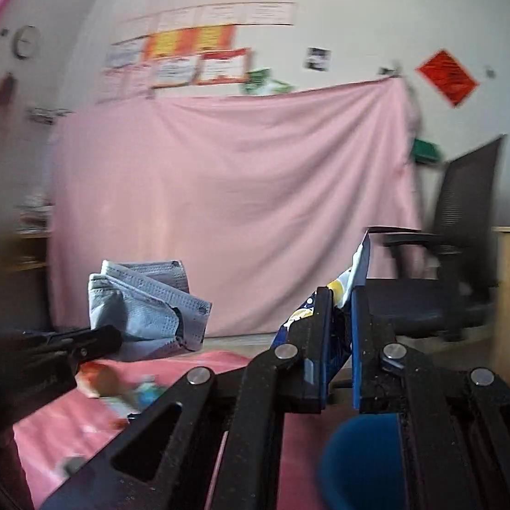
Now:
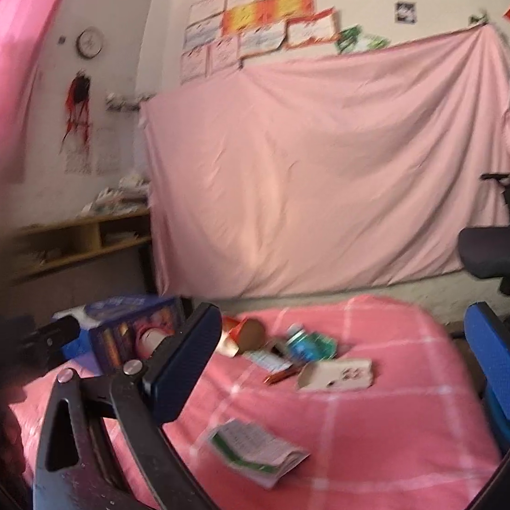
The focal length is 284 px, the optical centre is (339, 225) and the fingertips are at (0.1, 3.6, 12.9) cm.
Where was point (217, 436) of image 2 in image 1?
[67, 466]
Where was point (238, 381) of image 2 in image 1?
[93, 422]
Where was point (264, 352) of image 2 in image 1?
[118, 399]
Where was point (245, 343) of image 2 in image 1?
[102, 388]
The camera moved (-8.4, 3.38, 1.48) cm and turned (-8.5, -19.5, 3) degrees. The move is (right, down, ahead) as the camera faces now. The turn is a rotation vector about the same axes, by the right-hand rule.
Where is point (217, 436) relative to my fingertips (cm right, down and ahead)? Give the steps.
Same point in image 1: (67, 466)
Lens distortion: too large to triangulate
Depth ≈ 14.9 cm
Right of the camera ≈ -8.9 cm
Down from the camera ≈ 15.3 cm
From the fingertips = (right, down, depth) − fingertips = (-8.9, 15.3, 14.9) − (0.1, 3.6, 12.9) = (-9.0, 11.7, 2.0) cm
Between the fingers? no
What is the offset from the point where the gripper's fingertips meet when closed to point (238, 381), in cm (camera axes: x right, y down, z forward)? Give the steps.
Same point in image 1: (93, 422)
Lens distortion: too large to triangulate
Depth ≈ 26.3 cm
Right of the camera ≈ -11.1 cm
Down from the camera ≈ 17.1 cm
From the fingertips = (right, down, depth) − fingertips = (-11.1, 17.1, 26.3) − (0.1, 3.6, 12.9) = (-11.2, 13.5, 13.4) cm
Between the fingers? no
